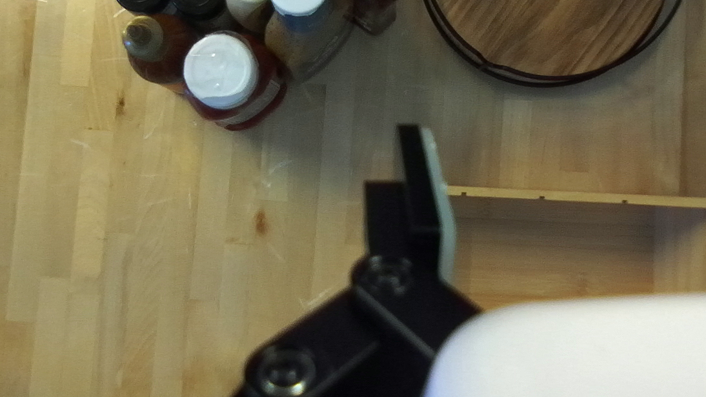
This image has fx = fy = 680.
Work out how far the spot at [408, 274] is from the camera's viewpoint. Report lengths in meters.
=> 0.116 m
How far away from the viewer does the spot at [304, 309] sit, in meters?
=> 0.644 m
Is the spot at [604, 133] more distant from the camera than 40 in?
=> no
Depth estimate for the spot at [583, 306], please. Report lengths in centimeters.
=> 9.5 cm
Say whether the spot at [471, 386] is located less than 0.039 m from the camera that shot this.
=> no
